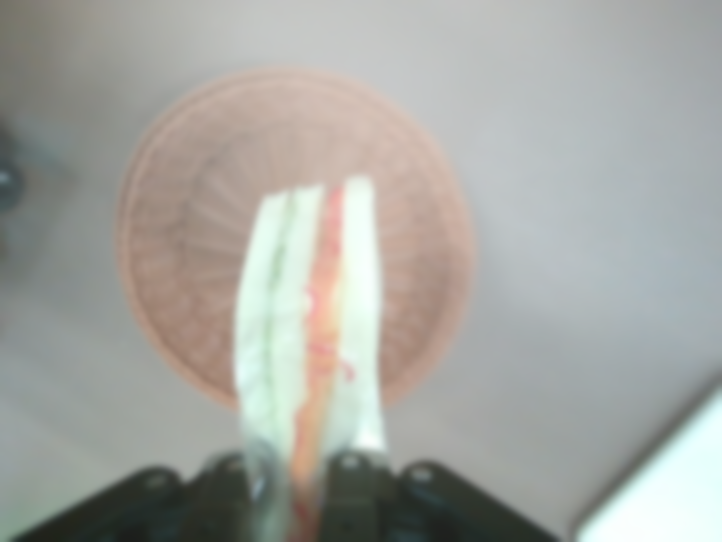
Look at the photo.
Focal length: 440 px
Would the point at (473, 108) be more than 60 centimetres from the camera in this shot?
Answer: No
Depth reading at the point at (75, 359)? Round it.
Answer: 46 centimetres or so.
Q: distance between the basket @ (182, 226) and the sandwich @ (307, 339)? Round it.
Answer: Somewhere around 30 centimetres.
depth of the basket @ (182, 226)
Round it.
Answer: 39 centimetres from the camera.
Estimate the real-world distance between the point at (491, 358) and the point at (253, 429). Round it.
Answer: The distance is about 33 centimetres.
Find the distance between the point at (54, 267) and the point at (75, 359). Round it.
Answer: Looks like 10 centimetres.
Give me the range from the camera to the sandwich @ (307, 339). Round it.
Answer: Estimated at 13 centimetres.
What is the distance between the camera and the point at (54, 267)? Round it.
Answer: Around 43 centimetres.
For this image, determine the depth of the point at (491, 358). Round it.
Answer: Looks like 41 centimetres.
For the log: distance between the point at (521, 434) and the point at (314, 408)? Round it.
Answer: Straight line: 37 centimetres.
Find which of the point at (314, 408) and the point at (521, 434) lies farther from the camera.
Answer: The point at (521, 434) lies farther out.
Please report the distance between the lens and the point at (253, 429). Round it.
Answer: Close to 12 centimetres.
